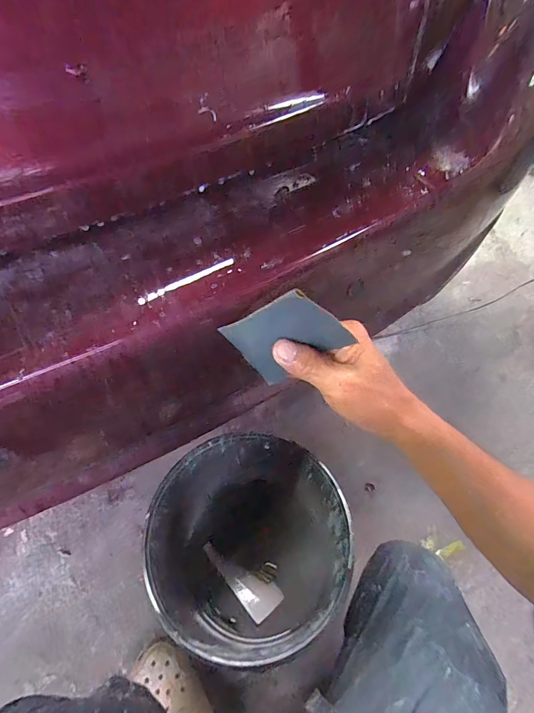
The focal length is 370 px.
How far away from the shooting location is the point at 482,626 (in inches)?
27.71

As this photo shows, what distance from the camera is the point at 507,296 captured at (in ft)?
3.720

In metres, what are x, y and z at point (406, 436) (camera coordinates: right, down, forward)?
(0.111, 0.063, 0.294)

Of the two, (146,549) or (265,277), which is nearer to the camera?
(265,277)

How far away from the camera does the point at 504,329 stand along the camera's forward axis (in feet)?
3.699

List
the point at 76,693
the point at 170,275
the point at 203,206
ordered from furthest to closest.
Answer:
the point at 76,693 > the point at 203,206 > the point at 170,275

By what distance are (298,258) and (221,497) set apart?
0.539 meters

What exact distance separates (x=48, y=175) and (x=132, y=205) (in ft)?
0.228

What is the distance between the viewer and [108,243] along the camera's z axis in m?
0.335

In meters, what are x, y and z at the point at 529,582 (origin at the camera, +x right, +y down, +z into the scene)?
(0.221, 0.190, 0.311)

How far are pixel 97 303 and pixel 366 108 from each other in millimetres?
354

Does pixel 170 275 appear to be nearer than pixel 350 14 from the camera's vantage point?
Yes

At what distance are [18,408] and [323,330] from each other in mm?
252

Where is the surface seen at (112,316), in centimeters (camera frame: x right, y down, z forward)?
(-12.9, -3.3, 30.7)

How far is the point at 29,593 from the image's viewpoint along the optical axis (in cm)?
75.1

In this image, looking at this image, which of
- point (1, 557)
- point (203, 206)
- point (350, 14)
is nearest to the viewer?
point (203, 206)

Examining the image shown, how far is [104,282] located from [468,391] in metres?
1.037

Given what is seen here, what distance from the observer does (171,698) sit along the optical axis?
61.4cm

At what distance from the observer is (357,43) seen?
413 mm

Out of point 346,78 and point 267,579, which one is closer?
point 346,78

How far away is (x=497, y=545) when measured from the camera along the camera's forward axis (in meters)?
0.313

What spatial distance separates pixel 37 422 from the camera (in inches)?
12.45

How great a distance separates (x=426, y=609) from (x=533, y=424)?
0.637 metres
